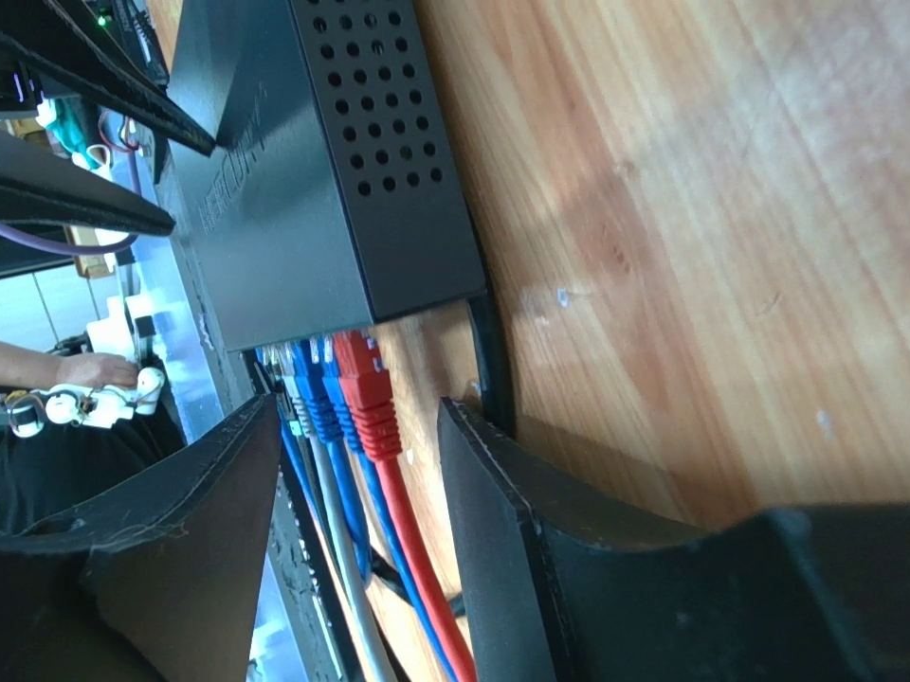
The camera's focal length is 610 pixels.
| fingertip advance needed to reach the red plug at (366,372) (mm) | 6 |
